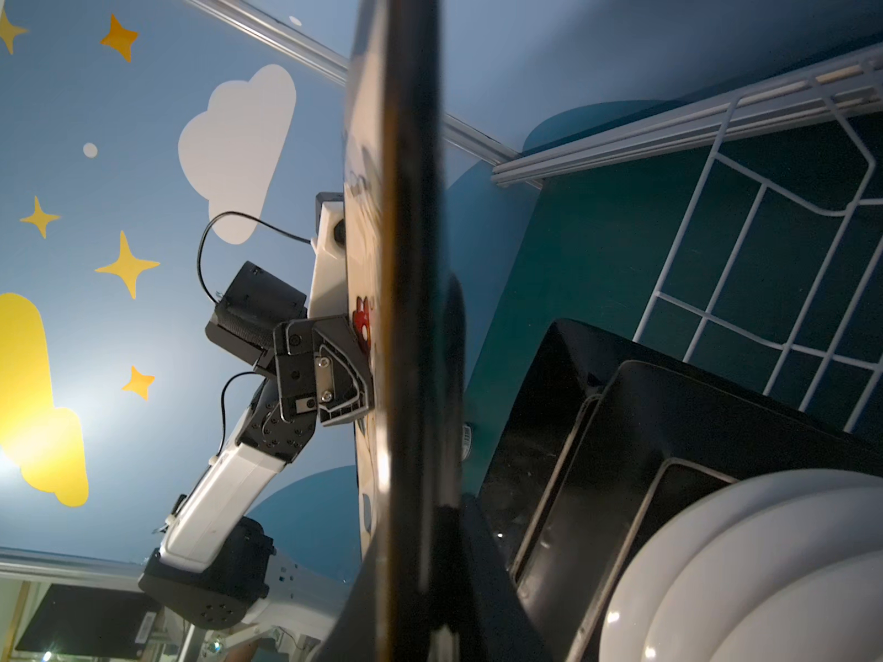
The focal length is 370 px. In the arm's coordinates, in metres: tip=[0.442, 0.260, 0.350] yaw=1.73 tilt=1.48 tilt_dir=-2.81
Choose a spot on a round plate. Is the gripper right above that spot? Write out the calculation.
Round plate: at (697, 525)
Where the gripper would land: (797, 606)
Error right in the image ≈ -0.019 m
Error up in the image ≈ 0.034 m
Image right, in the arm's axes = (cos(yaw), sin(yaw)) = (cos(1.73), sin(1.73)) = (-0.159, 0.987)
Image up, in the arm's axes = (-sin(yaw), cos(yaw)) = (-0.987, -0.159)
Move = error right · image right + error up · image up = -0.019 · (-0.159, 0.987) + 0.034 · (-0.987, -0.159) = (-0.031, -0.024) m
Goal = tip + move = (0.442, 0.260) + (-0.031, -0.024) = (0.411, 0.236) m
Distance to move = √((-0.031)² + (-0.024)²) = 0.039 m
Lined up (within 0.02 m)? 0.039 ≥ 0.02, so no
